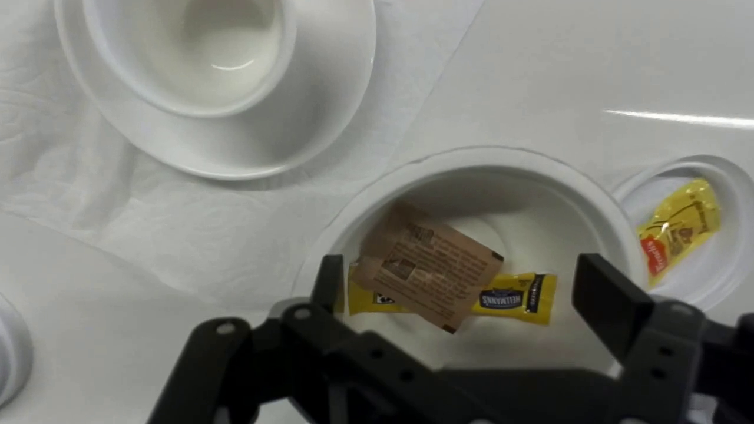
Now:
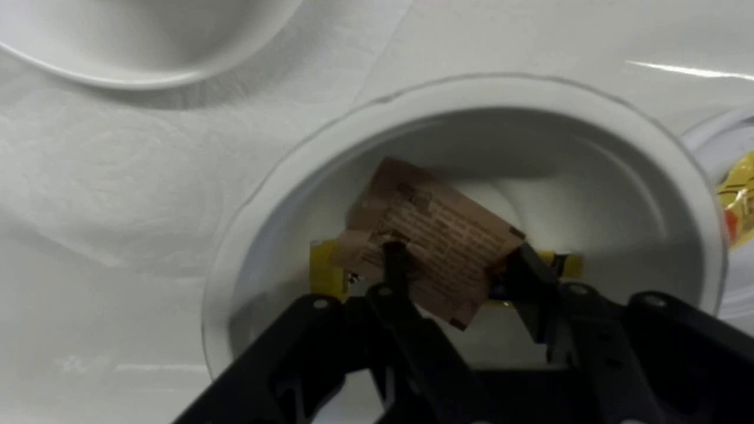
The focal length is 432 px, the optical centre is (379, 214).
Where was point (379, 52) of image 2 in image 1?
[398, 144]
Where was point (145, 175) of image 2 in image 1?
[237, 236]
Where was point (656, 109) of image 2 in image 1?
[594, 170]
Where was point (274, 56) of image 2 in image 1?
[328, 151]
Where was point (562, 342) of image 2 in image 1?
on the gripper
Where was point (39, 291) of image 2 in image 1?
[150, 328]
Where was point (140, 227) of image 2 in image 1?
[231, 273]
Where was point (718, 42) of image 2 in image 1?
[630, 124]
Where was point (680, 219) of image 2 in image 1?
[612, 247]
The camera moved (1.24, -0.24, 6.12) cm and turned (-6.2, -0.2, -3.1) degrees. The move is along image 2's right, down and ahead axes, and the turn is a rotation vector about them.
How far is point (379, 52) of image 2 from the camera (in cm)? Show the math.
Match in image 1: (398, 144)
Lens distortion: small
Without the rotation = (398, 144) rotated by (6.2, 0.2, 3.1) degrees = (405, 96)
Shift in y = 96 − 52 = 44 px
Pixels from centre = 96 − 214 = -118 px
Depth = (focal length × move down − pixels from centre × move ahead) ÷ shift = (432 × (-0.24) − (-118) × 6.12) ÷ 44 = (-103.68 − (-722.16)) ÷ 44 = 618.48 ÷ 44 = 14.1 cm
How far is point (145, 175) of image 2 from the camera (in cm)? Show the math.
Match in image 1: (237, 236)
Lens distortion: small
Without the rotation = (237, 236) rotated by (6.2, 0.2, 3.1) degrees = (239, 182)
Shift in x = 239 − 145 = 94 px
Pixels from centre = 239 − 379 = -140 px
Depth = (focal length × move right − pixels from centre × move ahead) ÷ shift = (432 × 1.24 − (-140) × 6.12) ÷ 94 = (535.68 − (-856.8)) ÷ 94 = 1392.48 ÷ 94 = 14.8 cm
